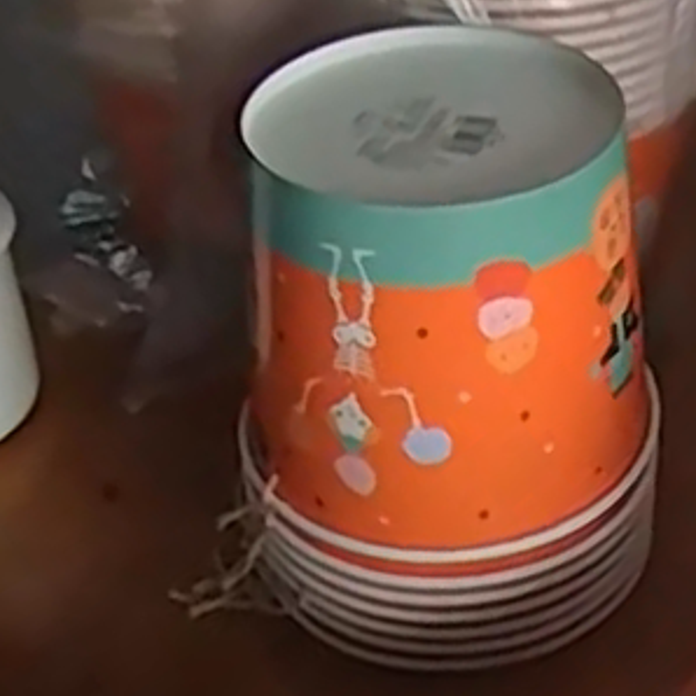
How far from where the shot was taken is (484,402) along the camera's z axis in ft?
1.500

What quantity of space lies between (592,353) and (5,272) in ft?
1.020

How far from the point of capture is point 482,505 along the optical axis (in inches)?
18.83

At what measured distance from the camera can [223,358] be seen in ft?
2.078

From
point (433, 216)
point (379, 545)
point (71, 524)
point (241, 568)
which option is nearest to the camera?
point (433, 216)

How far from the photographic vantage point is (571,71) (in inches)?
19.09

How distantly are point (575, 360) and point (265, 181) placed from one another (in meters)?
0.120

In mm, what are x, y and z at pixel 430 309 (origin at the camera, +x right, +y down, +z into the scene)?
(26, -12, 436)

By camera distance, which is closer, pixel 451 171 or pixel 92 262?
pixel 451 171

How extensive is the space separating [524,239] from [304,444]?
0.372ft

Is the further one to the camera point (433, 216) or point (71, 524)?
point (71, 524)

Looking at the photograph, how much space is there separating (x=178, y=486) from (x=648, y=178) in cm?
24.2

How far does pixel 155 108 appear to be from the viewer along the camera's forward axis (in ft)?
2.032

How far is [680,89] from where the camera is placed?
0.565 m

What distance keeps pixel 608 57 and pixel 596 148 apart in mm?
117

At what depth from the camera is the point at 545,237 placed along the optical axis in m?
0.432

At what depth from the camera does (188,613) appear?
21.82 inches

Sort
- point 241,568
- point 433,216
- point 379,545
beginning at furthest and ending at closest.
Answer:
point 241,568
point 379,545
point 433,216

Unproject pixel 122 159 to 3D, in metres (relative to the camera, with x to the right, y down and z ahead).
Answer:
(-0.102, -0.085, 0.636)

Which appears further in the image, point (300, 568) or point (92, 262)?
point (92, 262)

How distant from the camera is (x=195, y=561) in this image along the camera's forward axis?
564 mm

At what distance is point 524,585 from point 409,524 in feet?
0.173

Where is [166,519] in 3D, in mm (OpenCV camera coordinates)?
(-76, 72, 593)
